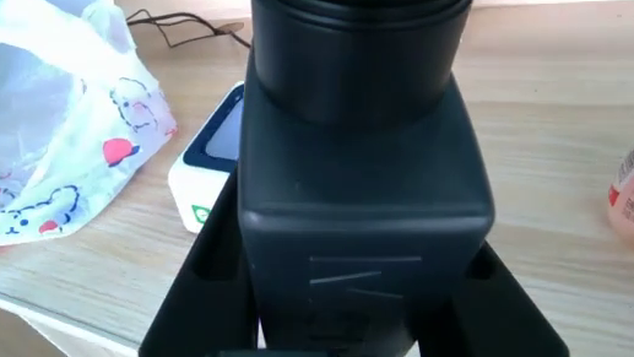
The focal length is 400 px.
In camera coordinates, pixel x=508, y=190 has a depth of 28.9 centimeters.
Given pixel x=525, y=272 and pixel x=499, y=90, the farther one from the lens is pixel x=499, y=90.
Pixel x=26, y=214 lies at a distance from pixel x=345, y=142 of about 35.1 centimeters.
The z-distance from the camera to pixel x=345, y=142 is 6.4 centimeters.
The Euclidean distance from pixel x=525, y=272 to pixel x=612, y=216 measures 6.2 centimeters.
